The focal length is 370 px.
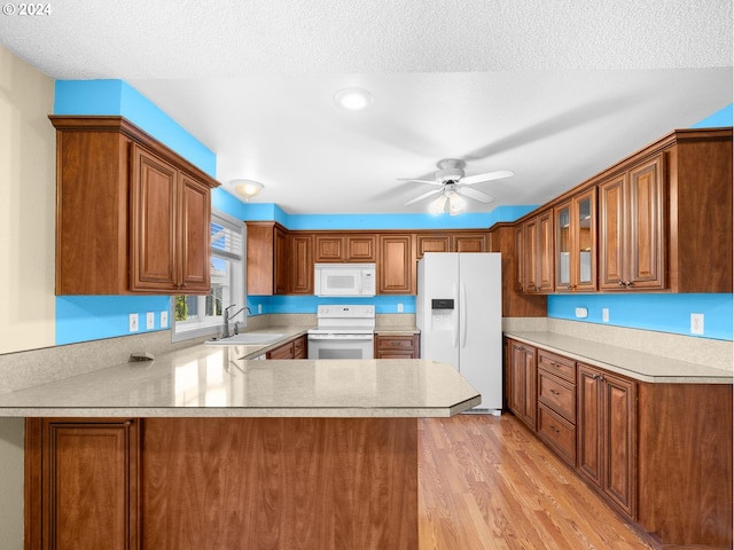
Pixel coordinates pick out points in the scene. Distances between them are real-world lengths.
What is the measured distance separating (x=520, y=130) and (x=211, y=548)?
278 centimetres

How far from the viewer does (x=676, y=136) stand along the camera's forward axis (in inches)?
78.3

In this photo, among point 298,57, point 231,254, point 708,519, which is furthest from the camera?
point 231,254

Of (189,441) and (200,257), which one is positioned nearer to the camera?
(189,441)

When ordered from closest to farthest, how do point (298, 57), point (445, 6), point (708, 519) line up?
point (445, 6) < point (298, 57) < point (708, 519)

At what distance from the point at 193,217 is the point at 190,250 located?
0.70ft

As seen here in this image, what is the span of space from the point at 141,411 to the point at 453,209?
262cm

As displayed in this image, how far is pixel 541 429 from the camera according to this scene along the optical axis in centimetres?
329

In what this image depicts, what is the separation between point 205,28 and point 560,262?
3.25 meters

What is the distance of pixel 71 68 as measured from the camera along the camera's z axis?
65.2 inches

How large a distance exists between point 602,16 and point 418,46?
652mm

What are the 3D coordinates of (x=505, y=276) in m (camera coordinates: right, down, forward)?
(1.70, 0.02, 4.51)

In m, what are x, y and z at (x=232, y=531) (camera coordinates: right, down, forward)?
(-0.56, 1.06, 1.52)

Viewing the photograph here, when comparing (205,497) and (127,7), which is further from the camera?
(205,497)

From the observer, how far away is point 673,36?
1.38 metres

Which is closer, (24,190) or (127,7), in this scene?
(127,7)

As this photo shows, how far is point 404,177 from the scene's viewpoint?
11.0ft

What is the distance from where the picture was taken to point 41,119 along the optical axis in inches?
65.8

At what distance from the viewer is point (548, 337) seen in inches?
148

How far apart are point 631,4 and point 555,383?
2.62m

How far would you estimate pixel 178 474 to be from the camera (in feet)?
4.99

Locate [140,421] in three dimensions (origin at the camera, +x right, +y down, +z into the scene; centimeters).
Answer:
(-92, 60, 150)

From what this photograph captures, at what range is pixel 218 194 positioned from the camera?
372 cm
